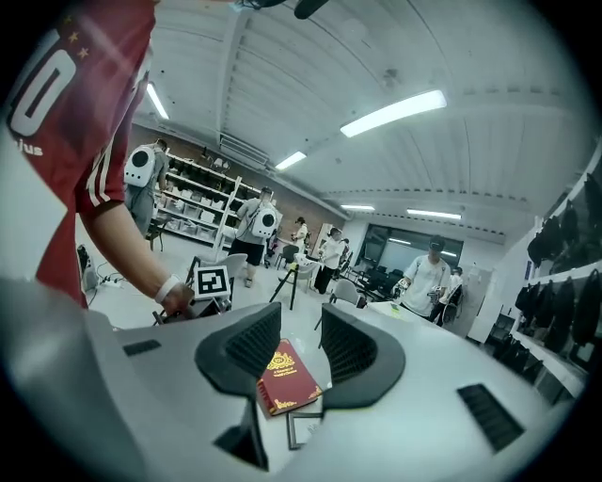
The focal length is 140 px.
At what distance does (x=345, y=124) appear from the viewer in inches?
53.92

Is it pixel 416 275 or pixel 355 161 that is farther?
pixel 355 161

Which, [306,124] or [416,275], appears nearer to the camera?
[416,275]

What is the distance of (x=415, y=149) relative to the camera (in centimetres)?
154.6

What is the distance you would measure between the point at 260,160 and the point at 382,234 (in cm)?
463.4

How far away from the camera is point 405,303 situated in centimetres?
136.9

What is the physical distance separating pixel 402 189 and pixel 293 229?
350.3 cm

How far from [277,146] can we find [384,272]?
182.91 inches

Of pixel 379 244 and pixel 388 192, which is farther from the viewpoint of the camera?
pixel 379 244

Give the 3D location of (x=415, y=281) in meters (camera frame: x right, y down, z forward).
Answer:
(1.304, 0.525, 1.300)

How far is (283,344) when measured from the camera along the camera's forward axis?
490 millimetres

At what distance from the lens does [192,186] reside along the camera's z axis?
3.010m

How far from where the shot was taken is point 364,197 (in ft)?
12.062

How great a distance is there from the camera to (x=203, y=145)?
3154 millimetres

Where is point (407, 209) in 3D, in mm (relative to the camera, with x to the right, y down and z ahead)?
(2498, -602, 2794)

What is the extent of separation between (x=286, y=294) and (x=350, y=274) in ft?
10.698

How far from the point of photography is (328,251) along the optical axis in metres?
2.949
